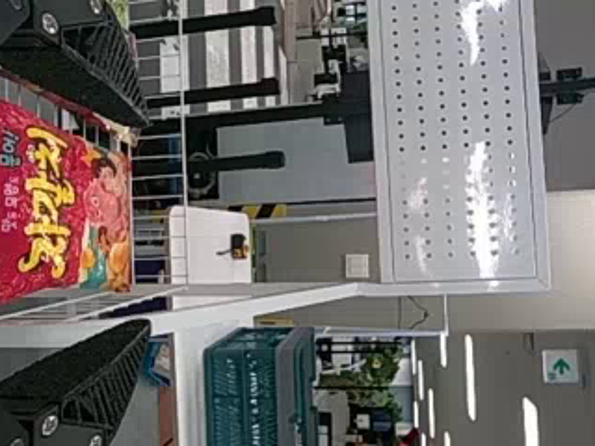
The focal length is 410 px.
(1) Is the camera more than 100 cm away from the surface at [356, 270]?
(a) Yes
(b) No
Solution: (a) Yes
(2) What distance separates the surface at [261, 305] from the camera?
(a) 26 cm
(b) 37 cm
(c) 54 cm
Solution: (b) 37 cm
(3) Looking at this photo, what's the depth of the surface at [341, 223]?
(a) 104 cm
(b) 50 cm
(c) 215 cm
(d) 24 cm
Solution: (c) 215 cm
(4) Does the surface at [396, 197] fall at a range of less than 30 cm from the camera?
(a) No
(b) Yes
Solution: (a) No
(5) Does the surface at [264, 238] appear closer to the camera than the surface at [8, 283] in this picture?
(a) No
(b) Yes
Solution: (a) No
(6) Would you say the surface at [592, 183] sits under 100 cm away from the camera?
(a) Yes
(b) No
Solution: (b) No
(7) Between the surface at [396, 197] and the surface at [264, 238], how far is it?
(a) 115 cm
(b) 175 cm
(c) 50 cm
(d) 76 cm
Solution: (b) 175 cm
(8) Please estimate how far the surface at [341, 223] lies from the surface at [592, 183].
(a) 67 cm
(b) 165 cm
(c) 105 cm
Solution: (b) 165 cm
